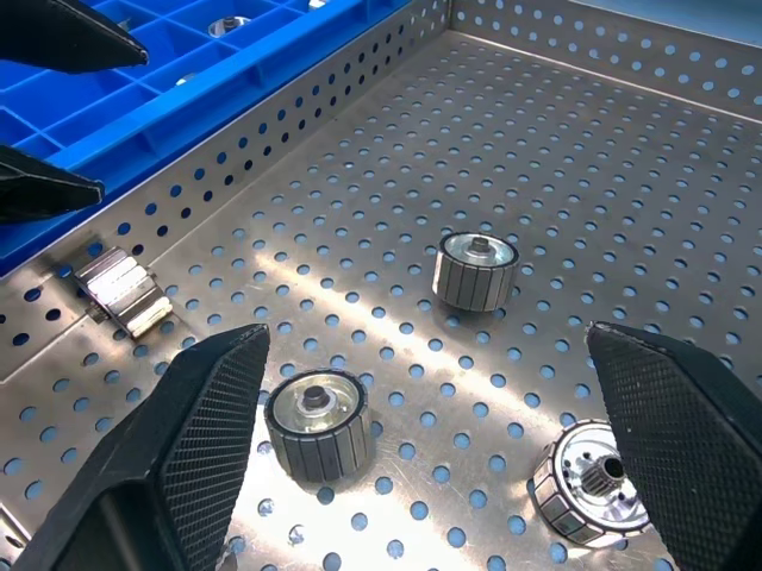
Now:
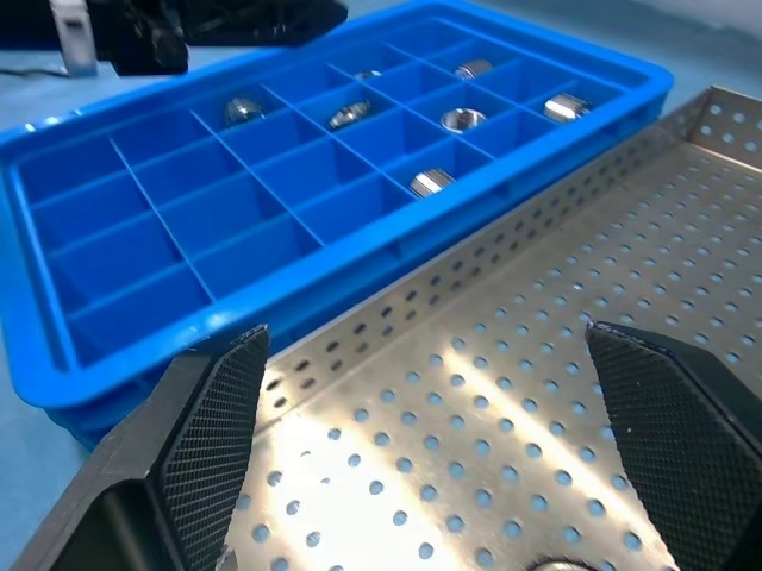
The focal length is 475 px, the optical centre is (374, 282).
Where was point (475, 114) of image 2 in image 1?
[242, 20]
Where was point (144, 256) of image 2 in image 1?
out of view
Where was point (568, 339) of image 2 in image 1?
[340, 210]
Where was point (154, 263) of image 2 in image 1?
out of view
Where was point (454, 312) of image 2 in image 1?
[234, 206]
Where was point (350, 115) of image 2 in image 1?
hidden
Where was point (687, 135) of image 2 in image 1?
[447, 22]
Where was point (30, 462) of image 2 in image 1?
out of view
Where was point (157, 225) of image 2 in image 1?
out of view
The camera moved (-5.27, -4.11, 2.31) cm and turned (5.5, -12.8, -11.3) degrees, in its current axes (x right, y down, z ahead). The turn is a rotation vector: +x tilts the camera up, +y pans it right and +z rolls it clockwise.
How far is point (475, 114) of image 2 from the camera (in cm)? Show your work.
In image 1: (242, 20)
Lens distortion: small
Corrected for the turn = (242, 20) rotated by (-5.5, 12.8, 11.3) degrees = (399, 73)
Parallax in x = 399 - 475 = -76 px
Pixels from centre = 399 - 374 = 25 px
Depth = (focal length * move right - pixels from centre * move ahead) / parallax = (475 * (-5.27) - 25 * 2.31) / (-76) = (-2503.25 - 57.75) / (-76) = -2561 / (-76) = 33.7 cm
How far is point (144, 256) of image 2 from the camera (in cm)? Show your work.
In image 1: out of view, so can't triangulate
Estimated depth: about 26.9 cm
